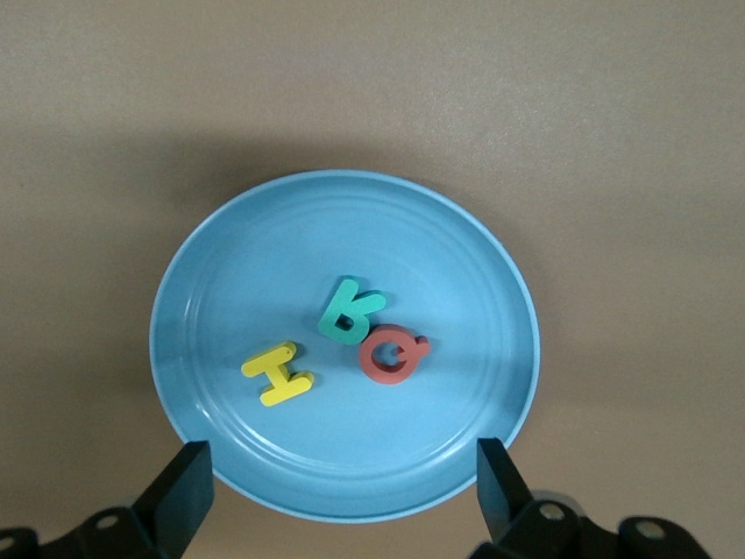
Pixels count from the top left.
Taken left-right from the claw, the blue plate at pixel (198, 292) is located 0.079 m to the left.
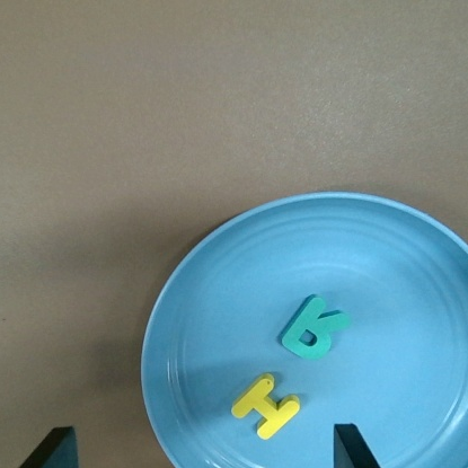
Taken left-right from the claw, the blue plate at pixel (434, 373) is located 0.125 m to the right.
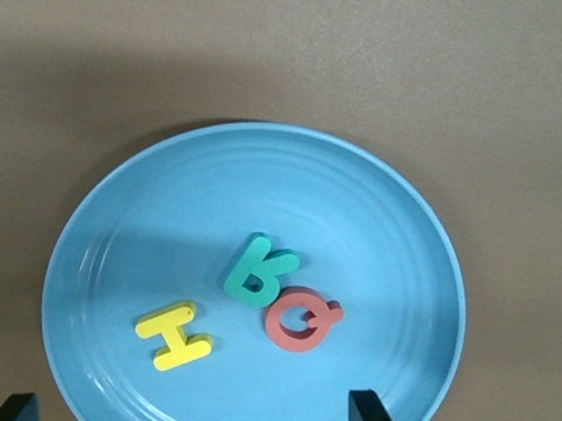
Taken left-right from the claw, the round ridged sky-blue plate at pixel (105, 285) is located 0.050 m to the left.
